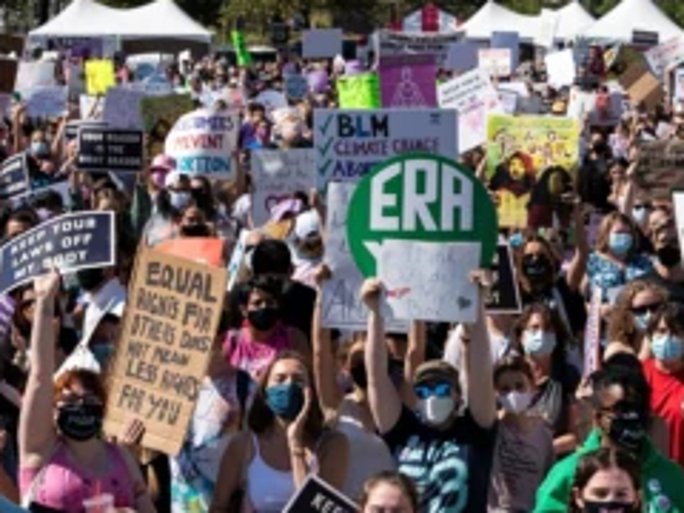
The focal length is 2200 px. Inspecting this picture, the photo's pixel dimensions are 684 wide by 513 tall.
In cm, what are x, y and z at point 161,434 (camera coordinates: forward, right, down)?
(760, -62, 61)

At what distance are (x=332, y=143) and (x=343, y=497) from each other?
19.6 feet

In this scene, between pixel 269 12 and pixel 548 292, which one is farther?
pixel 269 12

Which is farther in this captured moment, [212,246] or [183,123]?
[183,123]

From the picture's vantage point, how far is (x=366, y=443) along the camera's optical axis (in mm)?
7757

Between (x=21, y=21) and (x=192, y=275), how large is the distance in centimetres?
6781

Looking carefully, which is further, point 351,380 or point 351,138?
point 351,138

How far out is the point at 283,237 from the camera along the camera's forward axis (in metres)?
13.0

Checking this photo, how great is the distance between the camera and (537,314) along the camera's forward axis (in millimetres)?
9498

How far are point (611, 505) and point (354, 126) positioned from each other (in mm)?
6585

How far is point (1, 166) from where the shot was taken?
1692 centimetres

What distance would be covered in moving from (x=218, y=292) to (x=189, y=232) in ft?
16.8

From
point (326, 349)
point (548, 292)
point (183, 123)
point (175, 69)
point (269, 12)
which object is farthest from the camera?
point (269, 12)

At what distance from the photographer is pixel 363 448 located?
774cm

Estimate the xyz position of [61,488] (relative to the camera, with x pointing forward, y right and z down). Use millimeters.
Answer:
(7286, -924, 767)

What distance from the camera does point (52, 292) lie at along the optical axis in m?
7.93

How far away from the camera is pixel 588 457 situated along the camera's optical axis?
21.6ft

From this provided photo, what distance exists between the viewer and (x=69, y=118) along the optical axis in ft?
81.7

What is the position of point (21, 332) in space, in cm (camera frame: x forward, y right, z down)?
(1082, -156, 37)

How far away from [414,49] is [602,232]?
55.6 ft

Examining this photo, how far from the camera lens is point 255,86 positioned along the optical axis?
35090 mm

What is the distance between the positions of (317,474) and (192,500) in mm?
658

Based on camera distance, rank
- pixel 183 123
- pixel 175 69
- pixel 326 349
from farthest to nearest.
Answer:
1. pixel 175 69
2. pixel 183 123
3. pixel 326 349
